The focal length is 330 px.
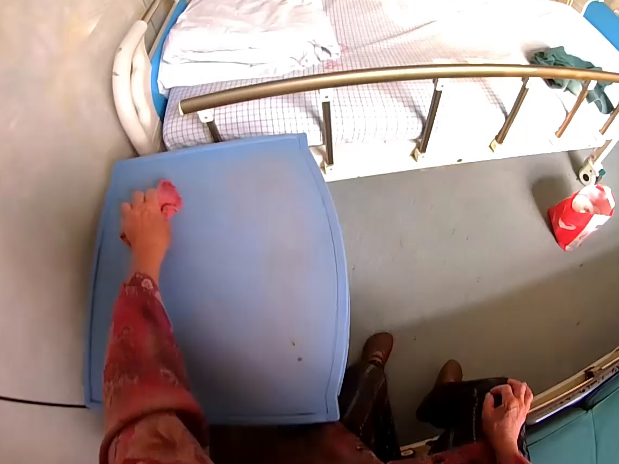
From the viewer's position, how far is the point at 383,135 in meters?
0.786

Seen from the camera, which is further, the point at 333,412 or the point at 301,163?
the point at 301,163

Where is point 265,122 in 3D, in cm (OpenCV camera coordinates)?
(-10.5, -25.5, 74.7)

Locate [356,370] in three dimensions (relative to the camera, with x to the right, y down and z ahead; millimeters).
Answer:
(92, 286, 636)

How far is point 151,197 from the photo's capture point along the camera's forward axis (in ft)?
1.638

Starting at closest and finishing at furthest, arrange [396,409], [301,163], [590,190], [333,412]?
[333,412]
[301,163]
[396,409]
[590,190]

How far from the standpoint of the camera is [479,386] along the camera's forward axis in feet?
1.798

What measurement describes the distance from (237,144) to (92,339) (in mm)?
429

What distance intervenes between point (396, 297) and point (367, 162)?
1.690 feet

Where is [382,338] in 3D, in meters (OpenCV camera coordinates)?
(0.234, 0.352, 1.031)

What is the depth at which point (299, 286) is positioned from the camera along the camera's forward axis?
46.3 cm

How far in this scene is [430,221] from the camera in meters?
1.222

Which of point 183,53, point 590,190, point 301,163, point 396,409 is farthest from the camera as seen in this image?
point 590,190

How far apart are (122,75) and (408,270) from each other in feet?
3.528

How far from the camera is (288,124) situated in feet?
2.466

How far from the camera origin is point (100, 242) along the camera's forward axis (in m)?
0.511

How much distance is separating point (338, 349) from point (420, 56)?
902 millimetres

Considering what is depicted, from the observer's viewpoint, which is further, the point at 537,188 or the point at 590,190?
the point at 537,188

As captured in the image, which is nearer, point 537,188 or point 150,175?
point 150,175

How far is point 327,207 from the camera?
0.516 meters

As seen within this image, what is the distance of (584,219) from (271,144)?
1.162m

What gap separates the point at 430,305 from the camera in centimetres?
108.7

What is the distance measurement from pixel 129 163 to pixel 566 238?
1485mm
